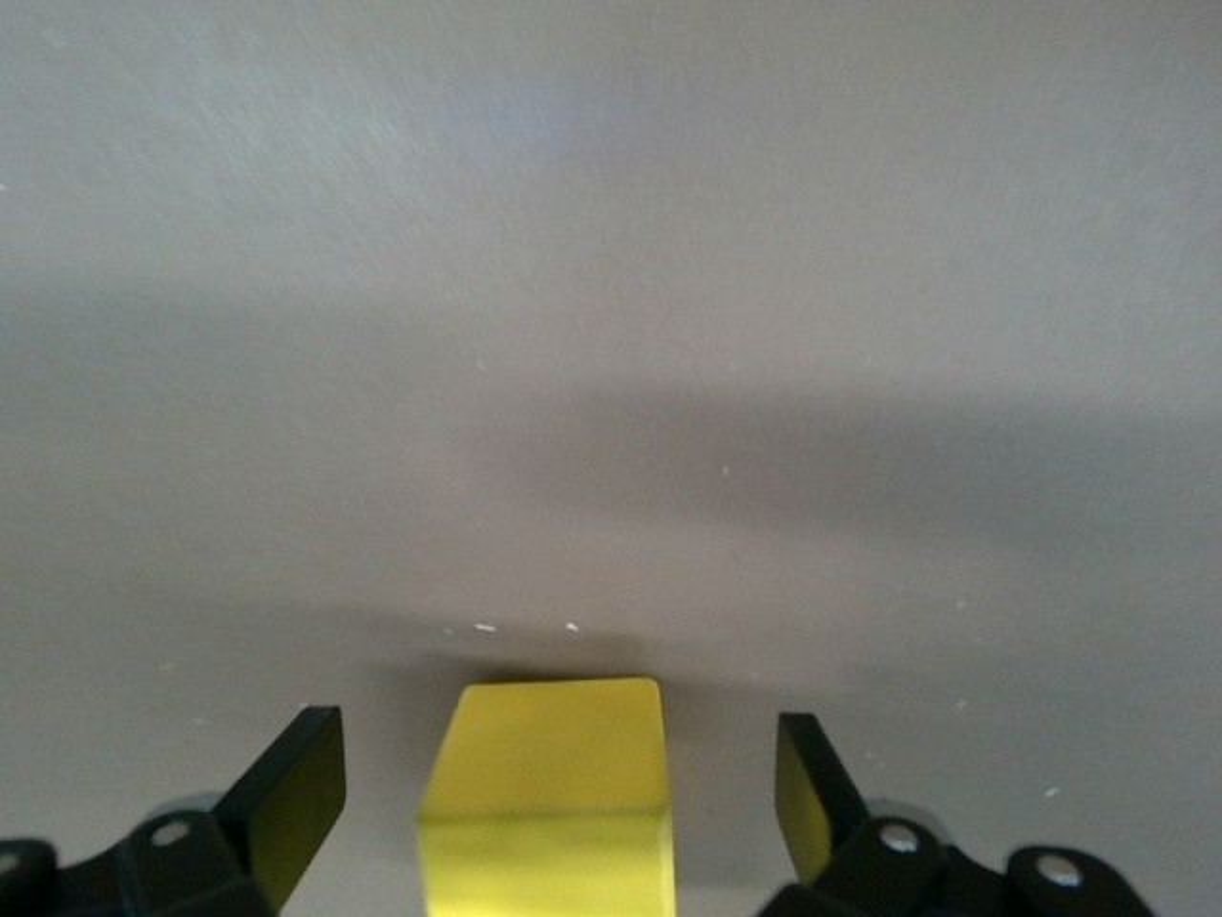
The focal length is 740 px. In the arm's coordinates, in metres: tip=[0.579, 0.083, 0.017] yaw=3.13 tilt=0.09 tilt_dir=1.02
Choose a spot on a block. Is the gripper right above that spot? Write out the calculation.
Block: at (550, 801)
Going straight down, the gripper lands at: (567, 730)
Offset right in the image: about -0.001 m
Offset up in the image: about -0.001 m
Image right, in the arm's axes = (cos(yaw), sin(yaw)) = (cos(3.13), sin(3.13)) = (-1.000, 0.012)
Image up, in the arm's axes = (-sin(yaw), cos(yaw)) = (-0.012, -1.000)
Move = offset right * image right + offset up * image up = -0.001 * (-1.000, 0.012) + (-0.001) * (-0.012, -1.000) = (0.001, 0.001) m
Goal = tip + move = (0.579, 0.083) + (0.001, 0.001) = (0.580, 0.084) m
Distance to move = sqrt(0.001^2 + 0.001^2) = 0.001 m
Lined up (within 0.02 m)? 0.001 < 0.02, so yes
